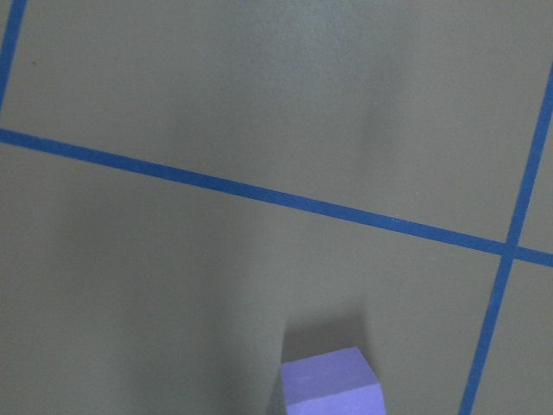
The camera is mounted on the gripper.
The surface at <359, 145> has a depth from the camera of 30.2 cm.
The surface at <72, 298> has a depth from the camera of 29.6 cm.
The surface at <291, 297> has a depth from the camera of 30.5 cm.
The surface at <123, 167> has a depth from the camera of 29.3 cm.
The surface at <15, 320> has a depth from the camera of 29.4 cm.
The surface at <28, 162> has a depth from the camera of 28.9 cm.
